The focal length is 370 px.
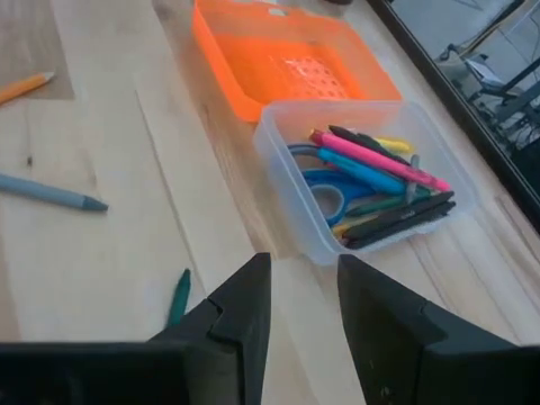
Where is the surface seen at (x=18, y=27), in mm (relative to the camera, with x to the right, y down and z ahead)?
(-182, -126, 263)

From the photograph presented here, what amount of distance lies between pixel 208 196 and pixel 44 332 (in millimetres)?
127

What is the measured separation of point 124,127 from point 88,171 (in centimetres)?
4.6

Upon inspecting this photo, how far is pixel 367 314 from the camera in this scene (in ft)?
0.267

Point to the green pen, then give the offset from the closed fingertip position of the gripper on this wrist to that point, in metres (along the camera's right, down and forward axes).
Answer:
(179, 298), offset (-0.063, 0.036, 0.101)

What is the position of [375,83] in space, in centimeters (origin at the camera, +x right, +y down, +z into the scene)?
(12.3, -13.9, 42.7)

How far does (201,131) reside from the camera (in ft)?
0.956

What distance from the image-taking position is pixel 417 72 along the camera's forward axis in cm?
56.0

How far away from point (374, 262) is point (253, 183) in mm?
119

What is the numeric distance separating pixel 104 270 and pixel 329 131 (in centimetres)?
23.1

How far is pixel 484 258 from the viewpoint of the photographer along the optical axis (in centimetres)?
37.8

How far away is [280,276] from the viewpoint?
0.254 meters

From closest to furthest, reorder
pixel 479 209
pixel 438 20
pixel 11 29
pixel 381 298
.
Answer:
pixel 381 298 → pixel 11 29 → pixel 479 209 → pixel 438 20

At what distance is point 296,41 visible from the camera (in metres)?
0.421

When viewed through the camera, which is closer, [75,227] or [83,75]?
[75,227]

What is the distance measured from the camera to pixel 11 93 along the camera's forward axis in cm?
23.1

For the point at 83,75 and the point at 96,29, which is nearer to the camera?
the point at 83,75

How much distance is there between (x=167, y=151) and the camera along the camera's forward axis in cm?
26.5

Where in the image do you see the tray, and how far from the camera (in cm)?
(281, 141), 26.5 cm
